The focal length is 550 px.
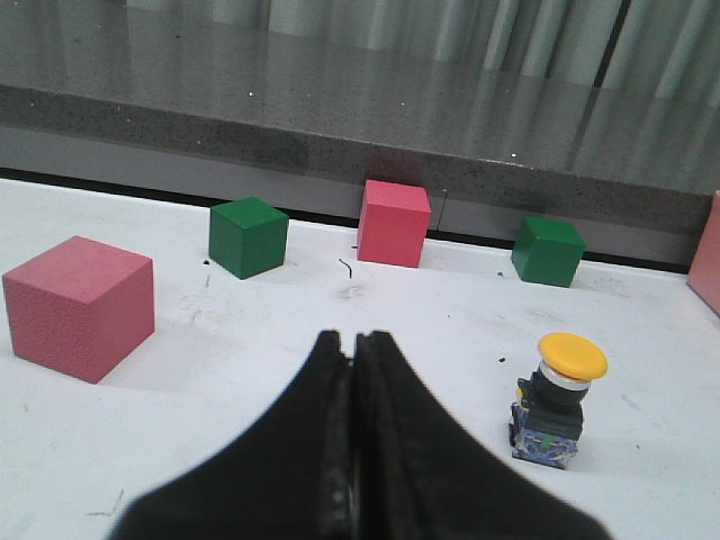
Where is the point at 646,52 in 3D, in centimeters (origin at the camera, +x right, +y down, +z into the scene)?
(57.5, -38.9, 112.2)

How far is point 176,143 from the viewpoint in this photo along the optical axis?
0.545m

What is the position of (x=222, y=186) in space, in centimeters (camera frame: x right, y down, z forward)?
(-14.3, -6.1, 56.8)

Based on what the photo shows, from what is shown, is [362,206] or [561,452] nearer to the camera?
[561,452]

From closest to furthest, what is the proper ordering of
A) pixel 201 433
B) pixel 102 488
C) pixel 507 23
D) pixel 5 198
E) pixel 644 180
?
pixel 102 488, pixel 201 433, pixel 5 198, pixel 644 180, pixel 507 23

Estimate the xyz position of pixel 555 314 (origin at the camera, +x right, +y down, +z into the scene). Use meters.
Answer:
(0.172, 0.061, 0.491)

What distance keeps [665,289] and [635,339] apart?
12.5cm

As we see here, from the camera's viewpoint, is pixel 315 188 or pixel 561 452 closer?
pixel 561 452

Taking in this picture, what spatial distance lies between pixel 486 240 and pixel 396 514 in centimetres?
54.5

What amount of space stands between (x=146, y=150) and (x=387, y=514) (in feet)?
1.781

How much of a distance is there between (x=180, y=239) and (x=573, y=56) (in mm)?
935

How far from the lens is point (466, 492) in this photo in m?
0.063

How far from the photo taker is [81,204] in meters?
0.533

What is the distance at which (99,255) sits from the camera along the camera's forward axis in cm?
35.1

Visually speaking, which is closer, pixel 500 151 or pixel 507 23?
pixel 500 151

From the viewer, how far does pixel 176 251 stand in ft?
1.592

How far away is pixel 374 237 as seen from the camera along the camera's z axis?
0.509 m

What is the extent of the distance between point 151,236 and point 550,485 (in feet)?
1.239

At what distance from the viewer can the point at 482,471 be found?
69 millimetres

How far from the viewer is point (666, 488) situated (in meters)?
0.333

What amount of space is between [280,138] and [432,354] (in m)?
0.262

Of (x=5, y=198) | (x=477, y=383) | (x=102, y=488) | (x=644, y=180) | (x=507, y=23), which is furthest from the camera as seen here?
(x=507, y=23)

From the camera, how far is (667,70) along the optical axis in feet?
3.676
